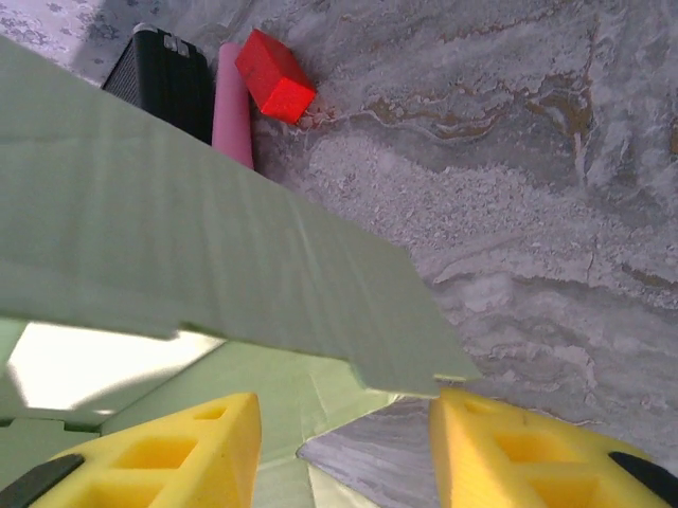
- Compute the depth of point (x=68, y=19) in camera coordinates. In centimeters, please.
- About 50.6 cm
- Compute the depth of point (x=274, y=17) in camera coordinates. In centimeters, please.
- About 32.0 cm
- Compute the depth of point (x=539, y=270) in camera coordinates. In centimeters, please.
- About 17.6 cm
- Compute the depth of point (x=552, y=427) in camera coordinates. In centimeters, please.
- About 7.1 cm
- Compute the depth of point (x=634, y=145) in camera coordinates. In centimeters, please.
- About 15.6 cm
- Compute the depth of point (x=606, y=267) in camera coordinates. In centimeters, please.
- About 15.9 cm
